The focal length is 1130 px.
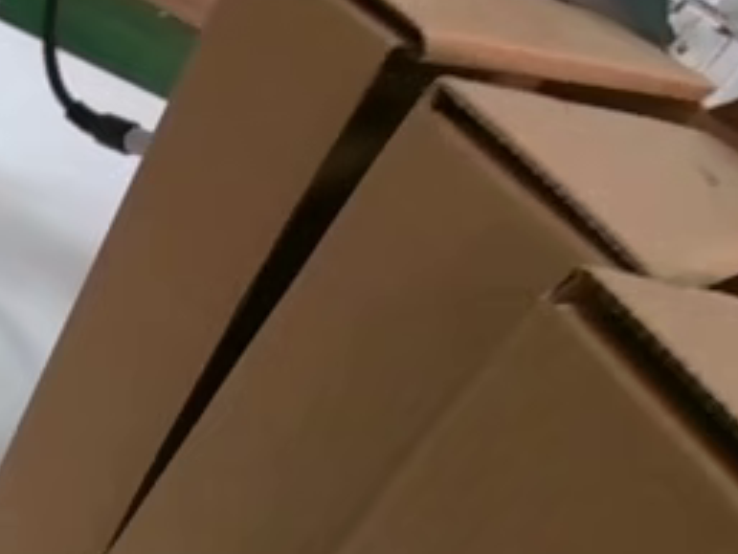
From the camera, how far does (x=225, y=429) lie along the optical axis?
0.725ft

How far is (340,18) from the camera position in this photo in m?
0.22

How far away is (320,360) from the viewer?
0.21 m

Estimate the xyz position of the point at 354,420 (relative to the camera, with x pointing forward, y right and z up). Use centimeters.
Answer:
(20.2, -0.3, -2.6)

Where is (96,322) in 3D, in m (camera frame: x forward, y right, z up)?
(0.268, -0.066, -0.011)

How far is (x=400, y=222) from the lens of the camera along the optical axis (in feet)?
0.64

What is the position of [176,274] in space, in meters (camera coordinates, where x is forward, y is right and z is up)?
(0.248, -0.043, 0.001)

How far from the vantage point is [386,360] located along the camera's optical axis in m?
0.20

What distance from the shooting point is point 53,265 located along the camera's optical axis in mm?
536

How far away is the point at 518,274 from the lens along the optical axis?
0.600ft

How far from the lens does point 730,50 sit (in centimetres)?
533.5

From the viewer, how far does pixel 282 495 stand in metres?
0.21
